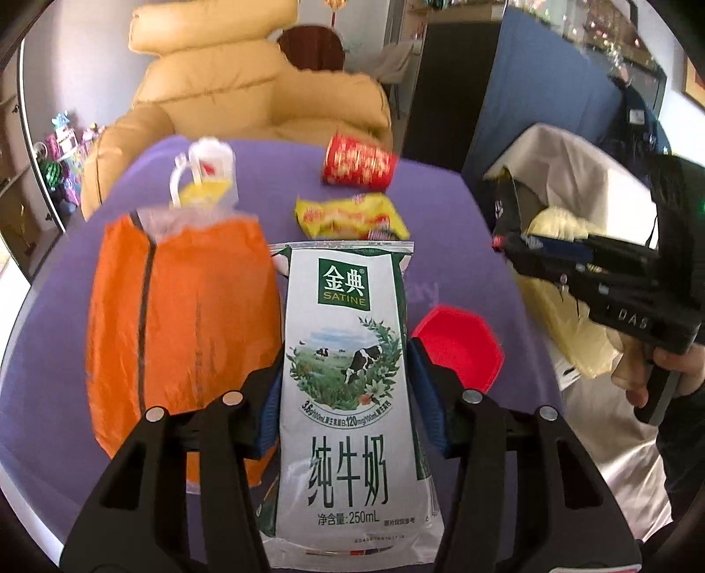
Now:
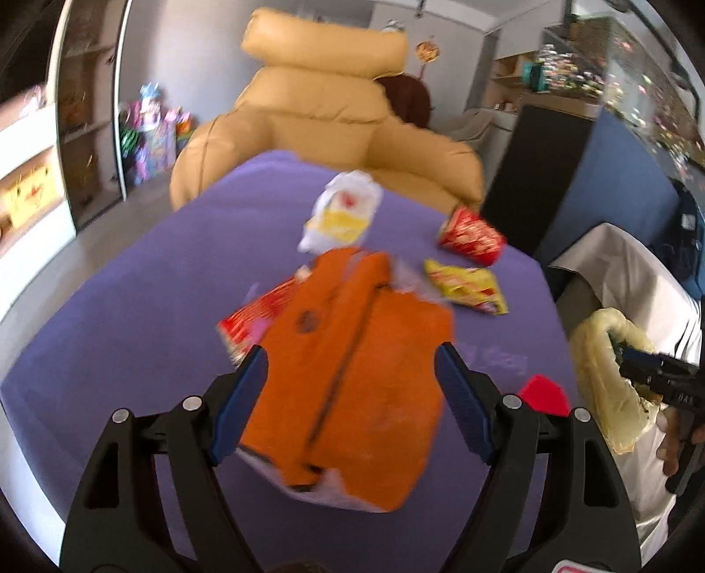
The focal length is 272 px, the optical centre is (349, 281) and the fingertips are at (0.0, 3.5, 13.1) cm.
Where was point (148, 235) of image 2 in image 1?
[56, 266]
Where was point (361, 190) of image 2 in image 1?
[212, 154]
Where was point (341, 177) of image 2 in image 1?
[193, 147]
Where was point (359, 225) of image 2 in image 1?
[221, 187]
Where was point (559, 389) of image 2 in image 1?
[477, 320]
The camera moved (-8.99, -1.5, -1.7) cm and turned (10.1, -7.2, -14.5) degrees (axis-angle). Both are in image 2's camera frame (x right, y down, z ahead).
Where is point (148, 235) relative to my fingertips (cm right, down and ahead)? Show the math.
In image 1: (56, 266)
Lens distortion: too large to triangulate
Depth by eye ≈ 24.0 cm
Right of the camera ≈ -22.7 cm
Down from the camera ≈ -5.2 cm
From the fingertips = (right, down, depth) - fingertips = (-22.7, -5.2, 24.0) - (0.0, 3.5, 13.1) = (-22.7, -8.7, 10.9) cm
Is that point where the fingertips would close? no
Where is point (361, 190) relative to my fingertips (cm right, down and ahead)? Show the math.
In image 1: (212, 154)
Lens distortion: too large to triangulate
Depth by eye ≈ 28.7 cm
Right of the camera ≈ 1.3 cm
Down from the camera ≈ -10.1 cm
From the fingertips = (right, down, depth) - fingertips = (1.3, -10.1, 28.7) - (0.0, 3.5, 13.1) = (1.3, -13.6, 15.6) cm
Is that point where the fingertips would close? no
